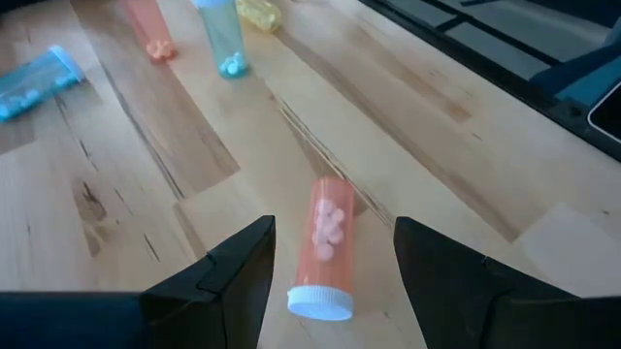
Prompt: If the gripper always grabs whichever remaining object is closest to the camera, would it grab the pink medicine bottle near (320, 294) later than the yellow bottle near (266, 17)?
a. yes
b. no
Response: b

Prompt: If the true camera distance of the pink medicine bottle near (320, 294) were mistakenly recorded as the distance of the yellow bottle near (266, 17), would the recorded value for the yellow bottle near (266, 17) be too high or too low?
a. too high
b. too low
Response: b

